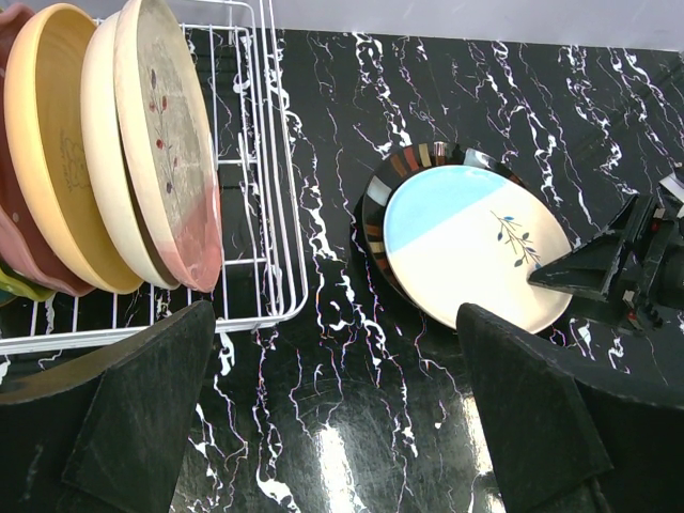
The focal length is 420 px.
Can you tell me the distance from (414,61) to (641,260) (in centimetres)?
38.2

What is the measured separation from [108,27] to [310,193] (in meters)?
0.25

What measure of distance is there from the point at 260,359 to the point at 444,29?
0.52 m

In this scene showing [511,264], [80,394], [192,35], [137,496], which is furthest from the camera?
[192,35]

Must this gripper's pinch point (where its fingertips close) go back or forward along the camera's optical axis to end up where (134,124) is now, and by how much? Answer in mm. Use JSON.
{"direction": "forward", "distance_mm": 63}

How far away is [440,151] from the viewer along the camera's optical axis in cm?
48.6

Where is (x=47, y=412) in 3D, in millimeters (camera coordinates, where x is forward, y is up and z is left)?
(64, -23, 46)

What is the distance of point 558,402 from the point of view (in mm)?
83

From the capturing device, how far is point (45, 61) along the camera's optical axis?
226mm

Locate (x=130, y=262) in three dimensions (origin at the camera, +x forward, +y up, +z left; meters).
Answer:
(0.259, -0.001, 0.133)

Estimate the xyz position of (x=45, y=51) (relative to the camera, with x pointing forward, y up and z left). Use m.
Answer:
(0.230, 0.116, 0.166)

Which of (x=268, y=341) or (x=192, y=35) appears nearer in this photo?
(x=268, y=341)

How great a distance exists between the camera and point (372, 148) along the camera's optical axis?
0.50 metres

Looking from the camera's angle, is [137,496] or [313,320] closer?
[137,496]

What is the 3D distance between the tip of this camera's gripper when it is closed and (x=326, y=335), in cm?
25.8

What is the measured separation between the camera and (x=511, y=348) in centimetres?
10.4

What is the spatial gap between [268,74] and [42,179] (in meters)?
0.35

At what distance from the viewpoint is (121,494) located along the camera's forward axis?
0.09 metres

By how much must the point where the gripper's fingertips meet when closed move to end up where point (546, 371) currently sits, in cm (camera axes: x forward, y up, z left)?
(-6.2, -0.4, -4.5)

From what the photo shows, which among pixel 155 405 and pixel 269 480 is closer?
pixel 155 405

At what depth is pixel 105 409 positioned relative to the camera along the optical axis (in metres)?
0.08

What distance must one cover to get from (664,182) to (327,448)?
410 mm

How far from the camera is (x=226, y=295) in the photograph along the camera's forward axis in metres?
0.39

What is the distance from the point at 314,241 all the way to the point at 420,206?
11.8cm

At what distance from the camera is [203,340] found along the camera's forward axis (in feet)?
0.45

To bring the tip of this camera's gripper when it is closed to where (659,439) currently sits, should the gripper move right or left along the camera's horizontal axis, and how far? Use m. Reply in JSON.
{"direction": "right", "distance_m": 0.046}

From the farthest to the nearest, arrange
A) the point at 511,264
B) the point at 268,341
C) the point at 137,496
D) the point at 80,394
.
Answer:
the point at 511,264 → the point at 268,341 → the point at 137,496 → the point at 80,394
